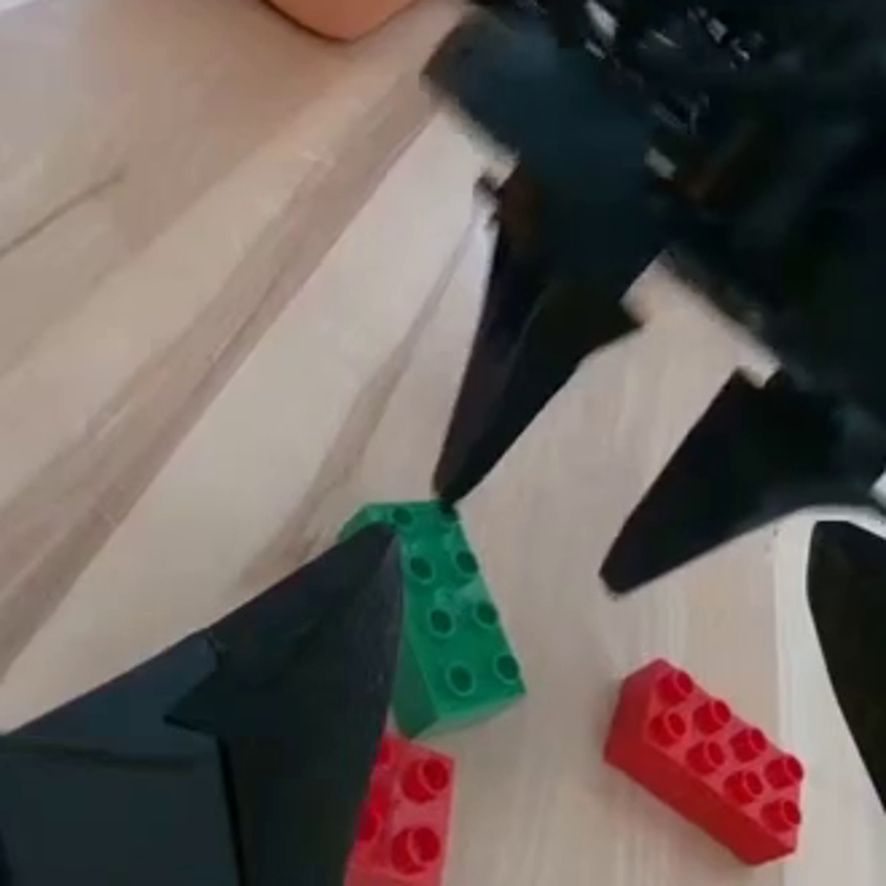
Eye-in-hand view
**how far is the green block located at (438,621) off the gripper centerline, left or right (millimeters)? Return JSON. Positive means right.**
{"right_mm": -33}

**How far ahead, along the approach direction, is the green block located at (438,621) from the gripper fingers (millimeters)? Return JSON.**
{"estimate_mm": 109}

